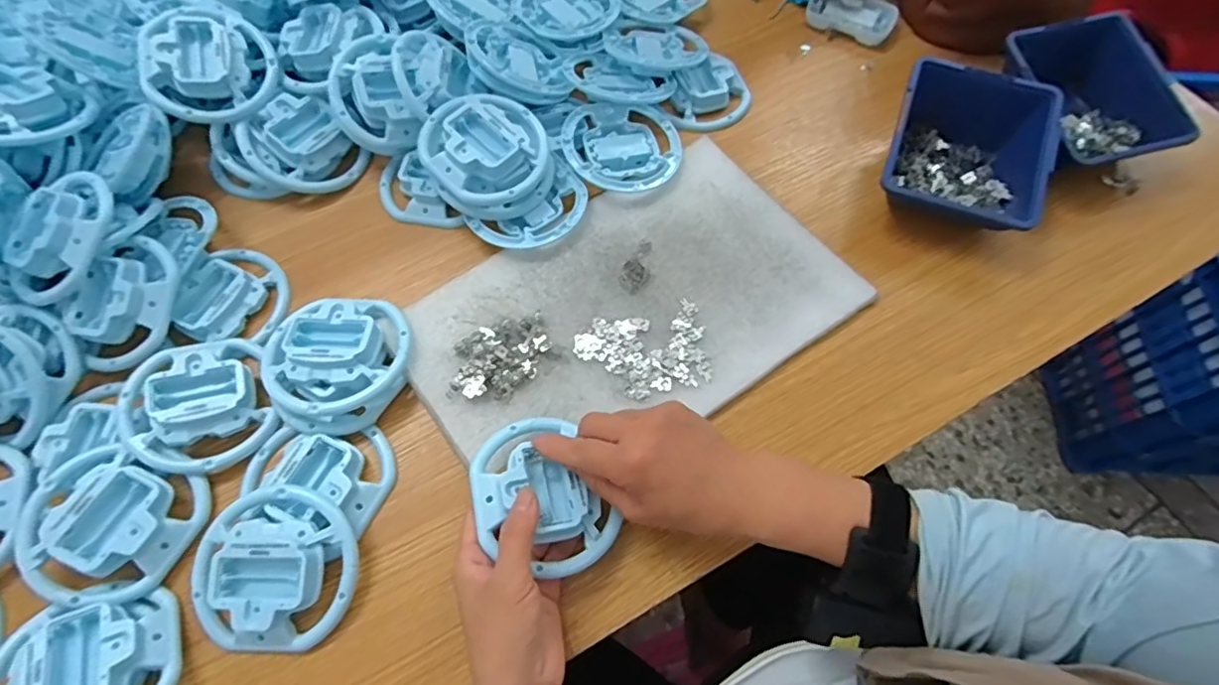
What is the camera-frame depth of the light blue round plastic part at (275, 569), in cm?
37.4
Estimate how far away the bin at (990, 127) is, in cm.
50.3
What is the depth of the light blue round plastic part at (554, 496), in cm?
38.1
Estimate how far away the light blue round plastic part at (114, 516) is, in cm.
38.2
